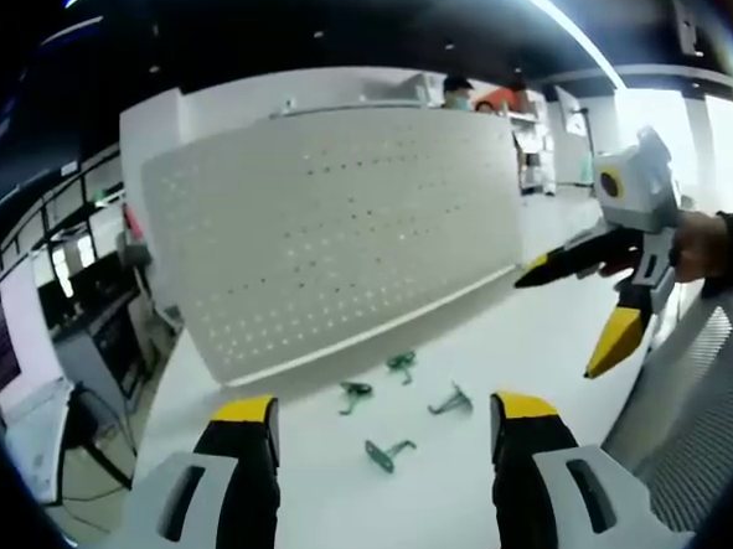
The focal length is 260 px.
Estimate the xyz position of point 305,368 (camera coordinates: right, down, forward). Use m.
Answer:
(-0.099, 0.151, 0.400)

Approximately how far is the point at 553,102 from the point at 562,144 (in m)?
0.937

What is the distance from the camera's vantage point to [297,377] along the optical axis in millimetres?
380

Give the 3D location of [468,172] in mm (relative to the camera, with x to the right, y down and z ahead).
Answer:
(195, -198, 458)

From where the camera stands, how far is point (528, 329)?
35.8 cm

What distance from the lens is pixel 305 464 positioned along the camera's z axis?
22.9 centimetres

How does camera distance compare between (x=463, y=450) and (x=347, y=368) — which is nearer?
(x=463, y=450)

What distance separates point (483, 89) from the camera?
3.053 metres

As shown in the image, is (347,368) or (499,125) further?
(499,125)

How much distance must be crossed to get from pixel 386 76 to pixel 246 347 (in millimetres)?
3335

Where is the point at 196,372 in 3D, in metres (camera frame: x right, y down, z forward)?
(-0.342, 0.194, 0.422)

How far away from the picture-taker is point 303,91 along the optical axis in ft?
7.516

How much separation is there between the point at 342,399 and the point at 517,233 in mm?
539

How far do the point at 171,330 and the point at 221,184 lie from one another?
6.598 feet

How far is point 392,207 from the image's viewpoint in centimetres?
41.2

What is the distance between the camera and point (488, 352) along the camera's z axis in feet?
1.120

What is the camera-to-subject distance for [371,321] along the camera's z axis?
1.473ft

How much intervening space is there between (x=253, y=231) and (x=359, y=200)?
16.1cm

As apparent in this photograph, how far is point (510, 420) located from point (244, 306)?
362 mm

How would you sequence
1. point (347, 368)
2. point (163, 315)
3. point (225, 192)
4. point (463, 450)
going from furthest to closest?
point (163, 315)
point (347, 368)
point (225, 192)
point (463, 450)

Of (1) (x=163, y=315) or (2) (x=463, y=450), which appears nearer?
(2) (x=463, y=450)

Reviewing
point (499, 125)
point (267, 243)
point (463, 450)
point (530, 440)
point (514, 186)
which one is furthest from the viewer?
point (514, 186)

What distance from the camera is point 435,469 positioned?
7.78 inches
